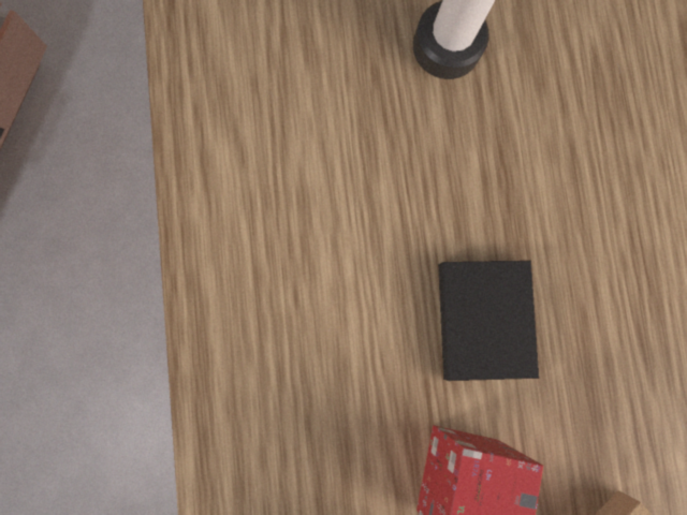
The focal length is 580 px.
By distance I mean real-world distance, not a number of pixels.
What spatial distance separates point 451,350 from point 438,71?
272mm

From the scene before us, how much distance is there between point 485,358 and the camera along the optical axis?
53.6 centimetres

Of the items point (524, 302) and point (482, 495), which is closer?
point (482, 495)

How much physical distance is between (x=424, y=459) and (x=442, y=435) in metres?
0.054

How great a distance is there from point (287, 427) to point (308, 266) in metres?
0.151

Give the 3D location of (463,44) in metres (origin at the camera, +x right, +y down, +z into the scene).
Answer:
(0.113, -0.200, 0.548)

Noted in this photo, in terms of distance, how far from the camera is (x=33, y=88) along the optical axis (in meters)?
1.456

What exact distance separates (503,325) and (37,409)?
1.222 meters

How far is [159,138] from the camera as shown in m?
0.569

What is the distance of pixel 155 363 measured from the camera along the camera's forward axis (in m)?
1.384

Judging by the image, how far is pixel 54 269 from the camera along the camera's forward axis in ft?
4.594

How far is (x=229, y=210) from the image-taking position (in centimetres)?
56.3

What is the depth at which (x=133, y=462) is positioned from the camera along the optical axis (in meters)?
1.352

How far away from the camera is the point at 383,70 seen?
59.0cm

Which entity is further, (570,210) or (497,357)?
(570,210)

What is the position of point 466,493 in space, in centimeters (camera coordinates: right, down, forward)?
(9.1, 17.5, 43.2)
